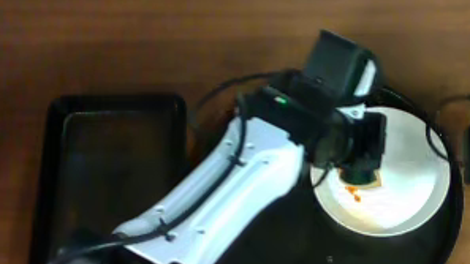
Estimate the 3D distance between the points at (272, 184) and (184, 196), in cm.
8.9
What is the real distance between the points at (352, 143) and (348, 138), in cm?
1.4
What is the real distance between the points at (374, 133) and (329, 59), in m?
0.14
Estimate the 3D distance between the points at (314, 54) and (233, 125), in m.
0.12
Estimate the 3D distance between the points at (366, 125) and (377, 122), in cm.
1.3
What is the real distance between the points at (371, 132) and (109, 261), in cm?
36.2
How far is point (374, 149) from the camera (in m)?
0.78
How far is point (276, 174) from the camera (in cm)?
58.8
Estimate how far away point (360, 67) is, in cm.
69.7
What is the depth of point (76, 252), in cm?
46.8
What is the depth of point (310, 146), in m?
0.63
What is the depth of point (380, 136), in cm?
78.0
